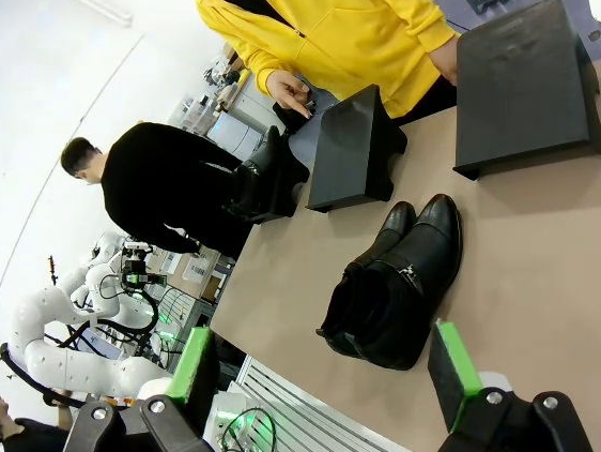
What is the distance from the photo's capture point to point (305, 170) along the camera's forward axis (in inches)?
46.07

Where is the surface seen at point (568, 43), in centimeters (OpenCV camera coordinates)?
(34.9, -24.0, 38.0)

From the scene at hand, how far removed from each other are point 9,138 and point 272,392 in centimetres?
481.6

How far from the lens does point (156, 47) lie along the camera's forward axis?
15.937 ft

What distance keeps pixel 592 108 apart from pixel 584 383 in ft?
1.075

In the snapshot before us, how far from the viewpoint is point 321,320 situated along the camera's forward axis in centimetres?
74.1

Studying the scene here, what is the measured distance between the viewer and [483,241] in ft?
1.640

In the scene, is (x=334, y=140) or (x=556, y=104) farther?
(x=334, y=140)

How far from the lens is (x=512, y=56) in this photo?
0.464 metres

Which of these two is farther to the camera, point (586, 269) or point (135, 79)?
point (135, 79)

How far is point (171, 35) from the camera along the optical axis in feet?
15.701

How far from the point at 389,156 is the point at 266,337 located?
0.493 meters

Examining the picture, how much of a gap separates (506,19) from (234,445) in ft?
3.818

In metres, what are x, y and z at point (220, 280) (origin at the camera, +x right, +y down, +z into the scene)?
(-0.445, 0.300, 2.116)

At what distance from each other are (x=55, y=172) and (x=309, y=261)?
4.568m

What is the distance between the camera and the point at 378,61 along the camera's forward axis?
81.3 cm

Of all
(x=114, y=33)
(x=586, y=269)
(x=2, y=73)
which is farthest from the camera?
(x=114, y=33)

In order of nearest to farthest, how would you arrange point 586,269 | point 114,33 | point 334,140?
point 586,269
point 334,140
point 114,33

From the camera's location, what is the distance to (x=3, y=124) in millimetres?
3755

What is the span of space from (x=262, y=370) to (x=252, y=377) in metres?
0.052

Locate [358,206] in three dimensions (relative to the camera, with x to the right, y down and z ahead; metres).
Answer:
(0.126, -0.043, 0.829)

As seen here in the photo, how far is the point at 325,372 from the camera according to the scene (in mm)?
649

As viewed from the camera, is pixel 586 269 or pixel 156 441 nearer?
pixel 156 441
